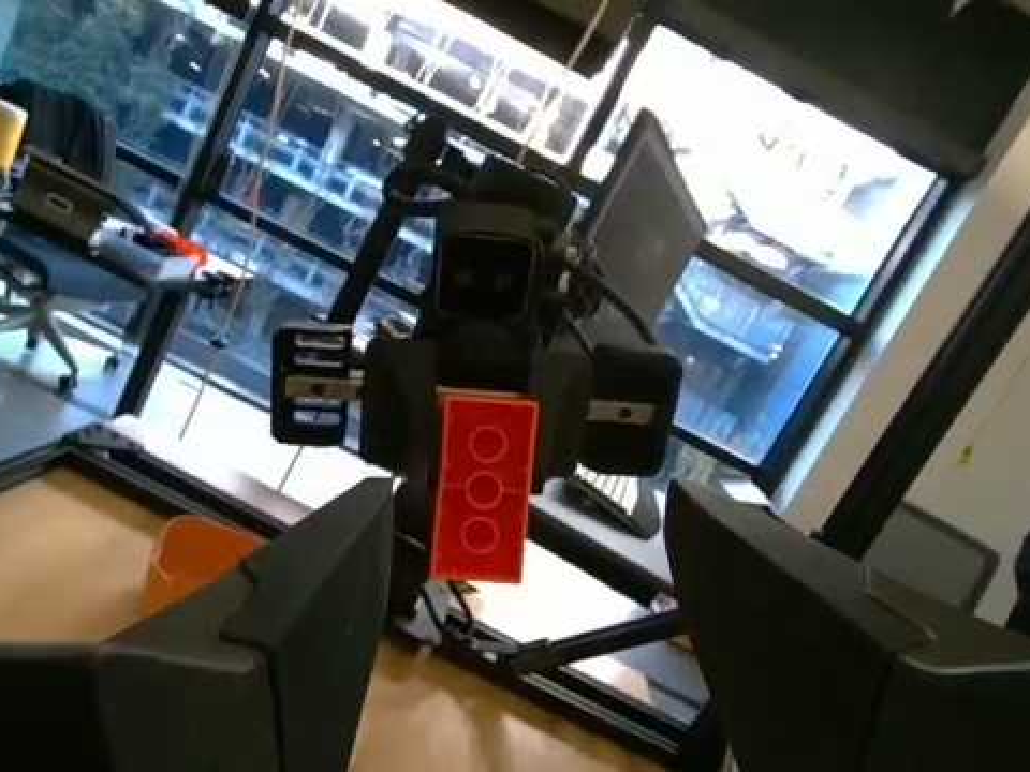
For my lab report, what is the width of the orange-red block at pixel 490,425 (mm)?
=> roughly 32 millimetres
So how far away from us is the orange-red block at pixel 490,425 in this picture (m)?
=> roughly 0.242 metres
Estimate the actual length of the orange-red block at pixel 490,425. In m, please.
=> roughly 0.065 metres
